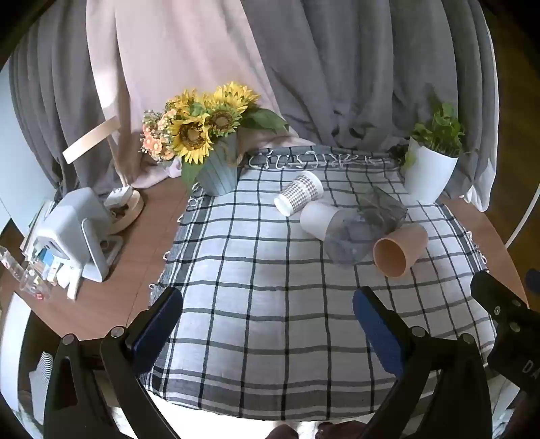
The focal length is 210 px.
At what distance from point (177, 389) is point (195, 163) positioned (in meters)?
0.393

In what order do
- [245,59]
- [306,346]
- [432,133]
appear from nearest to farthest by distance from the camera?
[306,346] < [432,133] < [245,59]

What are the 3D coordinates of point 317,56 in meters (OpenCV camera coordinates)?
(0.117, -0.408, 0.353)

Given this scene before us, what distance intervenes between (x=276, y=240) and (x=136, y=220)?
413mm

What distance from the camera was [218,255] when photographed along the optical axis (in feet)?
1.286

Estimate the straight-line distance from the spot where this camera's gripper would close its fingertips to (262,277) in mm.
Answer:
227

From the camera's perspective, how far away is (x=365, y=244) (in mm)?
313

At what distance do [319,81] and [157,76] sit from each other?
1.386 feet

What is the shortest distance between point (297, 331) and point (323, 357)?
0.057m

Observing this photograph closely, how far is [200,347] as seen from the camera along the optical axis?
0.889ft

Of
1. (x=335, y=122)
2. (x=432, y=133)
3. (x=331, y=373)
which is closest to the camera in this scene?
(x=331, y=373)

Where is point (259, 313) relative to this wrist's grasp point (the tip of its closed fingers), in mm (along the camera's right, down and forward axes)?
(-13, 97, 176)

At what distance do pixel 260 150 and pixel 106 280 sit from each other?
553mm

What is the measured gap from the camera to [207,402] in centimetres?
20.8

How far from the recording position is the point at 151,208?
0.547m

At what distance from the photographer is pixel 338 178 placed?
0.536m

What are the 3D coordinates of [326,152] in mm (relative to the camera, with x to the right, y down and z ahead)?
(176, -227, 569)

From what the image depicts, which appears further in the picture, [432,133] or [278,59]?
[278,59]

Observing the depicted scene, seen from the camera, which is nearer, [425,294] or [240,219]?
[425,294]

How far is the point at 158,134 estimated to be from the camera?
1.077 ft

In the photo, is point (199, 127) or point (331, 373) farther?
point (199, 127)

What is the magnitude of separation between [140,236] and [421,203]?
742 mm

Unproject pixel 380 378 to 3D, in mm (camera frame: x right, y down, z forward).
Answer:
(159, 211, 203)

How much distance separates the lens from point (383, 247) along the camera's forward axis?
12.79 inches

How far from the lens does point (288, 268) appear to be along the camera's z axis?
359 millimetres

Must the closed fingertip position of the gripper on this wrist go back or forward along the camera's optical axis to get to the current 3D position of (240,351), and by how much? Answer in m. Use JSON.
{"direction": "forward", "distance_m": 0.135}

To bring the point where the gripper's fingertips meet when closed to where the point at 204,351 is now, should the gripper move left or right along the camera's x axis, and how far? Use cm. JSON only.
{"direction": "left", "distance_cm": 9.7}
